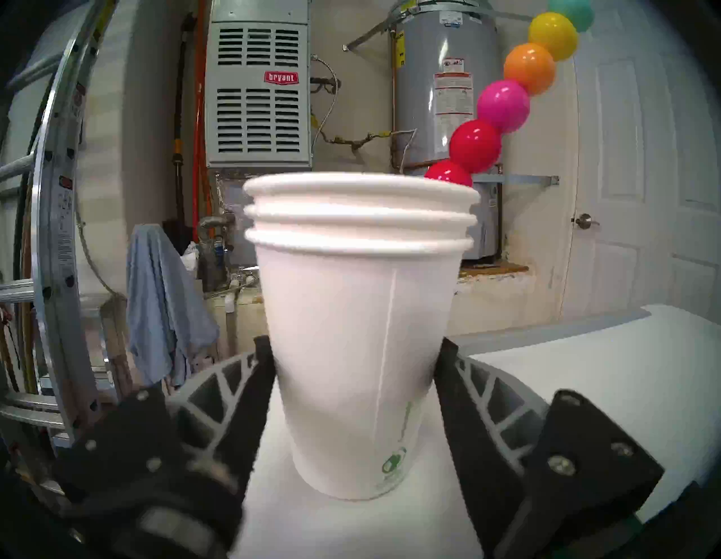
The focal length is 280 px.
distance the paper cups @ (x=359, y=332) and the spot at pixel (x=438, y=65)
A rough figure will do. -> 1.6 m
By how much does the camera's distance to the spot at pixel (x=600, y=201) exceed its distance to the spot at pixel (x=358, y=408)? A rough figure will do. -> 1.0 m
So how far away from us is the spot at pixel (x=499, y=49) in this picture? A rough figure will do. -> 1.4 m
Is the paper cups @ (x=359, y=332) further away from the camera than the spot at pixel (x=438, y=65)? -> no
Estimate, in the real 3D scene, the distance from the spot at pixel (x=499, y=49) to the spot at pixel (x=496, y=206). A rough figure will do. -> 1.0 m
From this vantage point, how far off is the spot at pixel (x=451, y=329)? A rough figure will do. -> 1.3 m
